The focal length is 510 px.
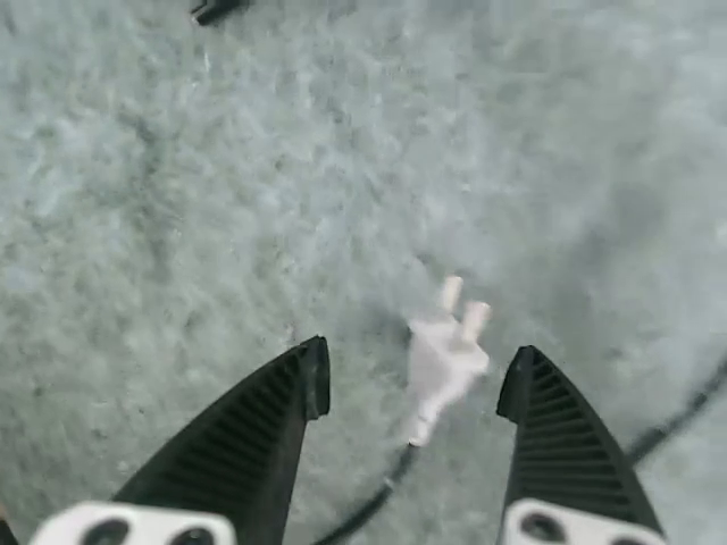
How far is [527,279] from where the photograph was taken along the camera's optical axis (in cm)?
15.3

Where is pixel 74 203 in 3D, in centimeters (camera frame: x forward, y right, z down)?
(12.8, -7.5, -1.7)

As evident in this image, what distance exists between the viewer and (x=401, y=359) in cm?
15.8

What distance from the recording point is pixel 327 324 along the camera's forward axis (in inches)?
5.90

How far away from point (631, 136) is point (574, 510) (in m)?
0.105

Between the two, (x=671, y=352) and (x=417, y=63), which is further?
(x=671, y=352)

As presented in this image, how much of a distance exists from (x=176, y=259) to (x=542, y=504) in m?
0.105

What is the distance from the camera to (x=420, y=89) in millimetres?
129

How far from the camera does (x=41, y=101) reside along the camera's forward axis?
0.119 meters

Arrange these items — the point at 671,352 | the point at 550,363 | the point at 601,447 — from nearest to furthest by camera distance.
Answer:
the point at 601,447, the point at 550,363, the point at 671,352

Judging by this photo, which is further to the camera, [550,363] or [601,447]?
[550,363]

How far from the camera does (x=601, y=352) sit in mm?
166

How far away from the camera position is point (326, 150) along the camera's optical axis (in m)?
0.132

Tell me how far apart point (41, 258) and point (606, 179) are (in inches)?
6.02

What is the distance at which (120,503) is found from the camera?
0.074 meters

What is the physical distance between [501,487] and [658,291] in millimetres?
86

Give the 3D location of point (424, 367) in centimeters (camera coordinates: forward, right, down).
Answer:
(16.0, 1.6, 2.9)

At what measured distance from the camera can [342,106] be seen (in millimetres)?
128

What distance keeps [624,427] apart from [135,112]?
18.0cm

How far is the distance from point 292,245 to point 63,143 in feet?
0.195

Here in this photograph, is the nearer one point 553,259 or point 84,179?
point 84,179

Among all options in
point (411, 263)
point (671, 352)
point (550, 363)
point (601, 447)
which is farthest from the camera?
point (671, 352)

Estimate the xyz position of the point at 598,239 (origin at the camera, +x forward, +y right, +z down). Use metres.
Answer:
(0.151, 0.066, -0.010)
